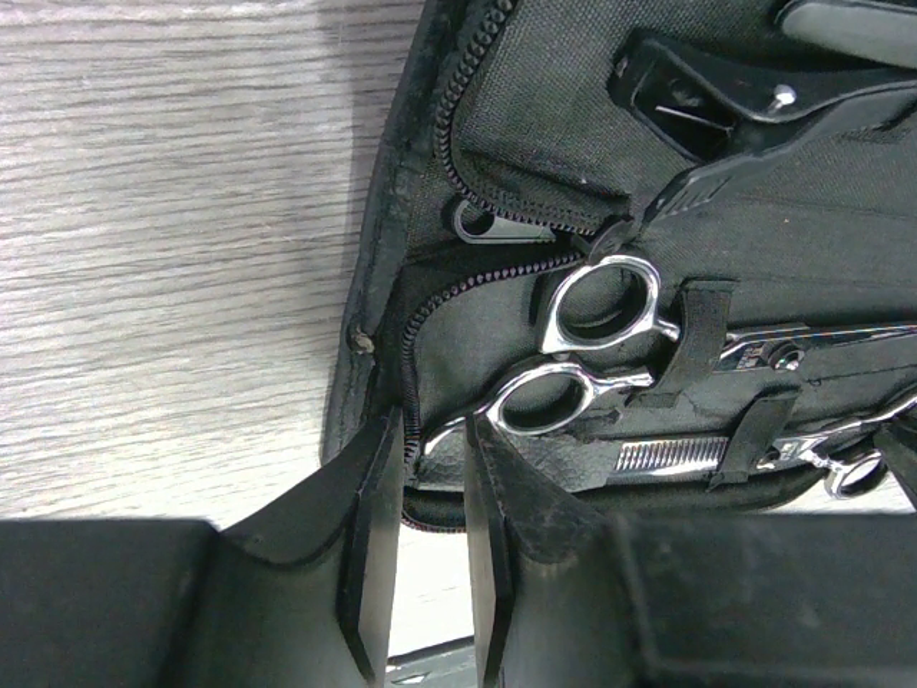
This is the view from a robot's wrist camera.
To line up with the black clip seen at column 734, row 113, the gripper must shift right.
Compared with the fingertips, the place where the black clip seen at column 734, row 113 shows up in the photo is higher.
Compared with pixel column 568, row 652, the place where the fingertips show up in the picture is higher.
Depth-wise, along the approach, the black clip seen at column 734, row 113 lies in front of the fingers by 0.022 m.
